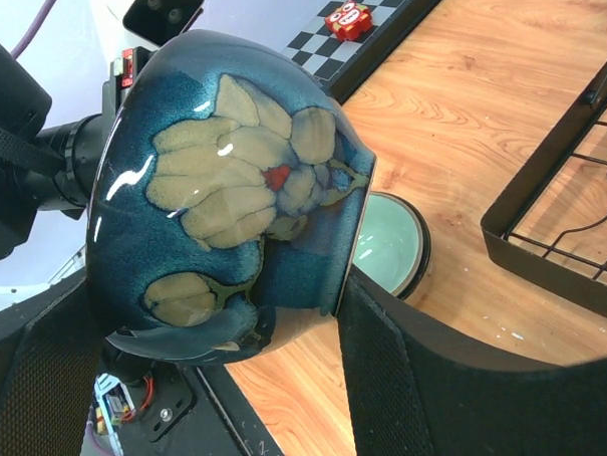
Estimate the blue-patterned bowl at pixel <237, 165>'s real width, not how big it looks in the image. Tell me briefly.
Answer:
Close to 0.075m.
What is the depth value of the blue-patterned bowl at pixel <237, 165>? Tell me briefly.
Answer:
Depth: 0.111m.
